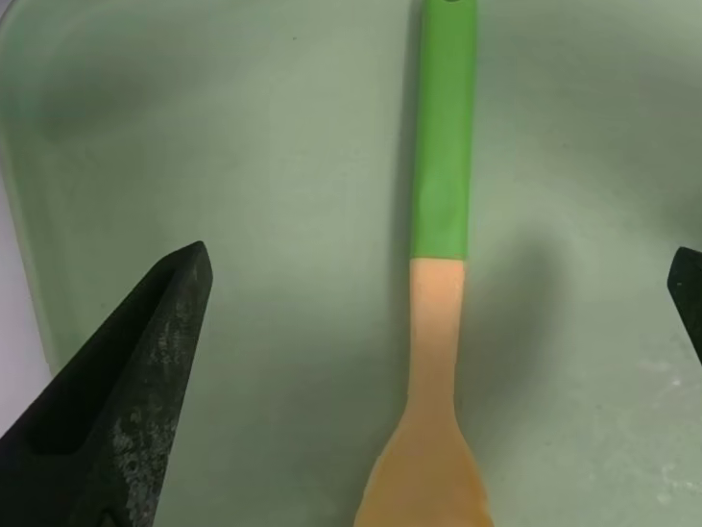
**Question:** Give an estimate of the distance between the point at (x=133, y=310) and the spatula at (x=442, y=317).
(a) 5.4 cm (b) 3.7 cm (c) 7.9 cm (d) 11.5 cm
**Answer:** c

**Question:** Depth estimate for the spatula at (x=442, y=317), please.
(a) 10.8 cm (b) 21.8 cm (c) 31.0 cm (d) 15.4 cm
**Answer:** d

**Question:** how far away is the point at (x=497, y=252) from the camera in this shot
(a) 25.3 cm (b) 16.6 cm
**Answer:** b

**Question:** How far into the scene is the point at (x=133, y=310), counting from the camera?
(a) 10.0 cm (b) 18.2 cm
**Answer:** a

